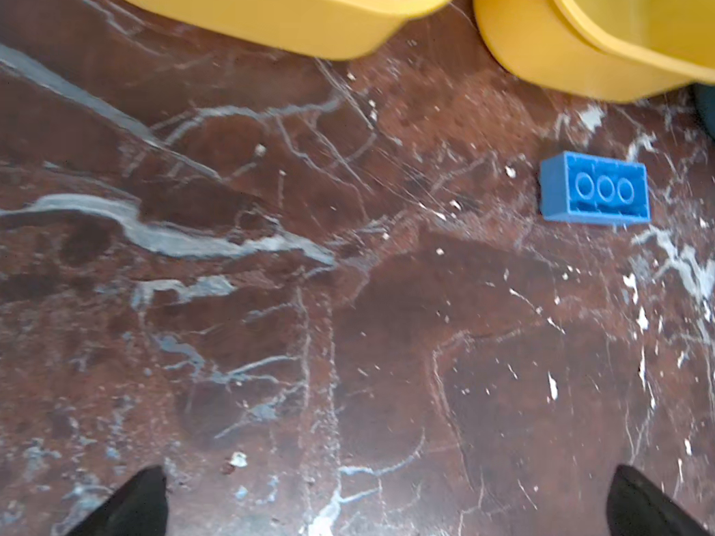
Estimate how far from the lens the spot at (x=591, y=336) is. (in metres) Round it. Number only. 0.27
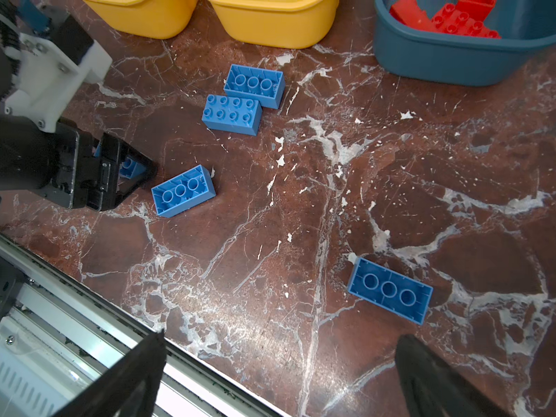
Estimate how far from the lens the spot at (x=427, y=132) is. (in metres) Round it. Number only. 0.25
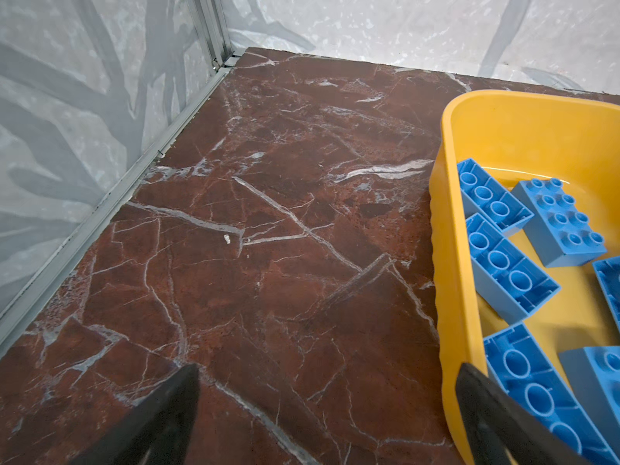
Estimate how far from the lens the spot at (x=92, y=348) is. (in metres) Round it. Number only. 0.17
